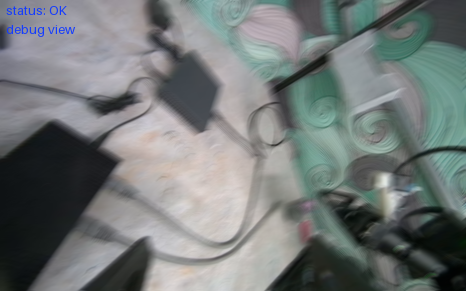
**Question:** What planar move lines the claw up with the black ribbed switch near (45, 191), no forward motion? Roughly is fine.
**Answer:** Left by 15 cm, up by 0 cm

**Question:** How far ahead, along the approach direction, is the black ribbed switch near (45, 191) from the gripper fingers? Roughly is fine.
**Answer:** Around 4 cm

